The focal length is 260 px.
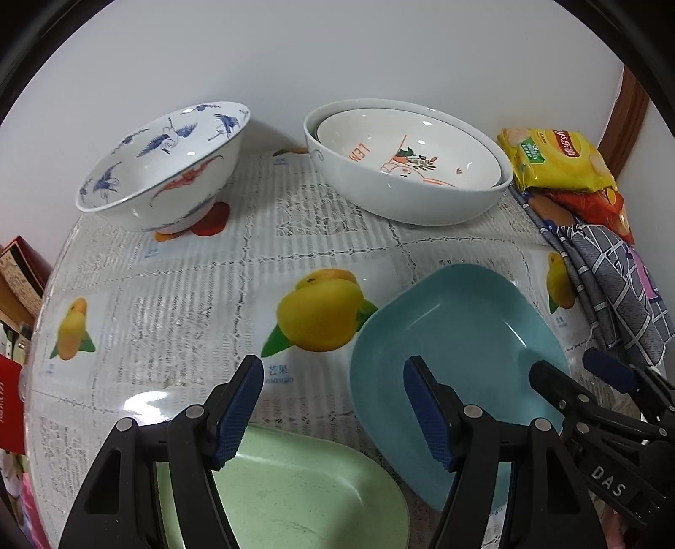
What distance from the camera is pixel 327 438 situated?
13.1cm

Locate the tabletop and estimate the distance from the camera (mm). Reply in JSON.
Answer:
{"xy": [202, 270], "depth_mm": 186}

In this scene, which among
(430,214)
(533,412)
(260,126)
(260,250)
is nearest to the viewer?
(533,412)

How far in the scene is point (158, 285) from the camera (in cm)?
17.8

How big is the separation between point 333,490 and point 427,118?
0.351 m

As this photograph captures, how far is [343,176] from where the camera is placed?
16.9 cm

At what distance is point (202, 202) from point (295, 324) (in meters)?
0.127

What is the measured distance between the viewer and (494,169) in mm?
191

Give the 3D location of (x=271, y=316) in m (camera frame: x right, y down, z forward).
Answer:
(-0.039, 0.014, 0.161)

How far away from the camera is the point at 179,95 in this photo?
19.4 centimetres

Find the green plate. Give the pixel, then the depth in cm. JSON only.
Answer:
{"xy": [295, 494], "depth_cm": 10.3}

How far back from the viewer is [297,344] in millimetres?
153

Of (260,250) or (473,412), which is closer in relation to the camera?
(473,412)

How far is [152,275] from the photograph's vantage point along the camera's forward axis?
7.19 inches

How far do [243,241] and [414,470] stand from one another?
0.198 metres

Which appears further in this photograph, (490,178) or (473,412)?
(490,178)

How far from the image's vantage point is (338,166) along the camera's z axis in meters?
0.163

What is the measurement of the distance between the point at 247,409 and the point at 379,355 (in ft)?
0.262

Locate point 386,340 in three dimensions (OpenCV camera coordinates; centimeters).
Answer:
(3.1, 2.7, 14.6)
